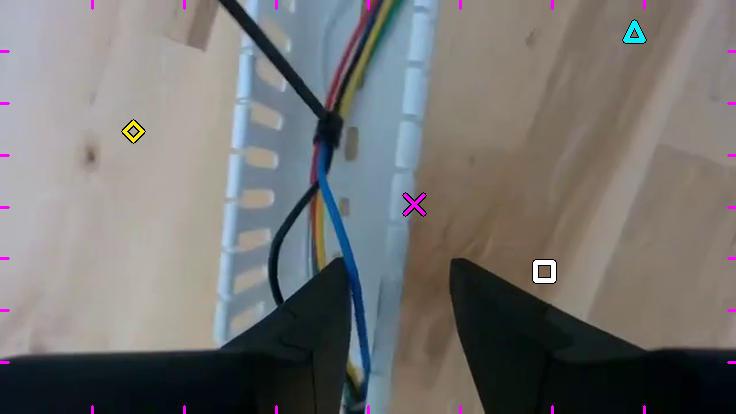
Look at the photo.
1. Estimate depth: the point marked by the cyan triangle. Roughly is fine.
5 inches.
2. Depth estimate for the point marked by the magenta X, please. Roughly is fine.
6 inches.
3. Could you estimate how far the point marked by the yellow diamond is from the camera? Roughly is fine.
6 inches.
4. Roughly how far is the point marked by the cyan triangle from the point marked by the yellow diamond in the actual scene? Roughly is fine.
8 inches.
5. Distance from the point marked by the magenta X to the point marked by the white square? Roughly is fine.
2 inches.
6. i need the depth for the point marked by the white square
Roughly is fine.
6 inches.
